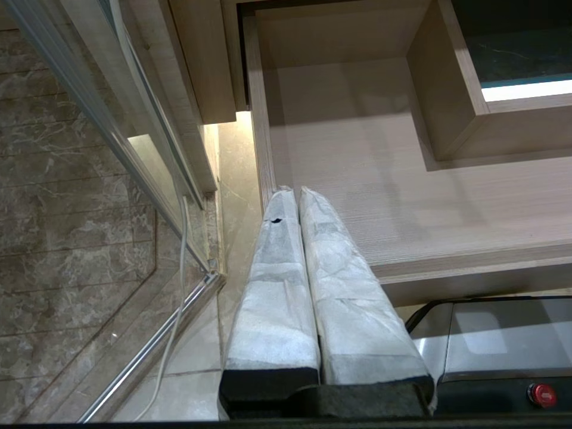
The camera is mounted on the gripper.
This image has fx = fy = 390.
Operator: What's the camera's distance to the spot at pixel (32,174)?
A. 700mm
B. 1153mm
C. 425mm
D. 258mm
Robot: A
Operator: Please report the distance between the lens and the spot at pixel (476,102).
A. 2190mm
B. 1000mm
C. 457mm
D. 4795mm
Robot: C
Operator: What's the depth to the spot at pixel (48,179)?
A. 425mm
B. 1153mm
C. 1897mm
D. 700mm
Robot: D
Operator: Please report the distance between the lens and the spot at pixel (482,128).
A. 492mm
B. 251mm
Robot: A
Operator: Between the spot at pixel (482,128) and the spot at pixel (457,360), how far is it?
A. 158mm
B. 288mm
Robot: B
